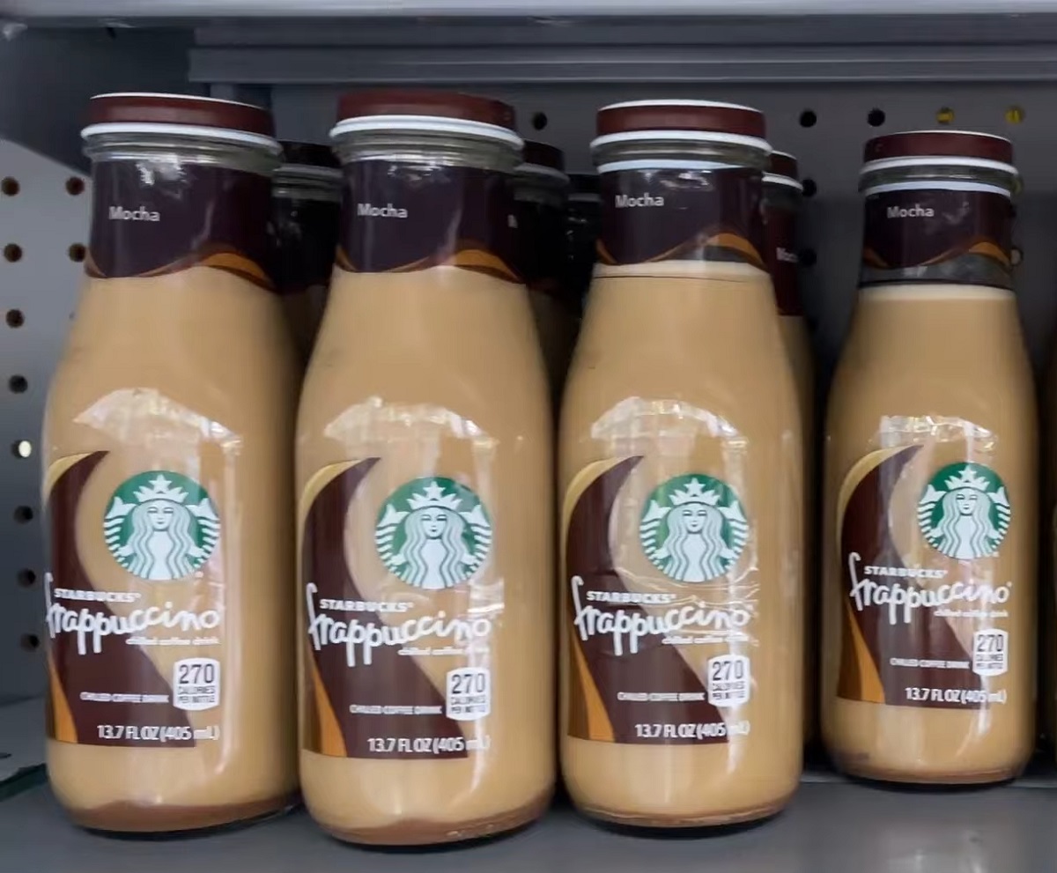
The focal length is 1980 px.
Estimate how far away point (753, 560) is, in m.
0.509
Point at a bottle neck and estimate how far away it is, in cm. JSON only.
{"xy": [178, 218], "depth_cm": 51.5}
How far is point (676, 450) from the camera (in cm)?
50.0
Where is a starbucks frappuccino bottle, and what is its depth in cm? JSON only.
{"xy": [424, 492], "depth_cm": 49.3}
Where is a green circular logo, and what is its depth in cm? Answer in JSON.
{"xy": [432, 533], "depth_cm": 49.4}
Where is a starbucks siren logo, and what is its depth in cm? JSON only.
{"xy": [160, 525], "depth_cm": 50.3}
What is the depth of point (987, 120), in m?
0.622
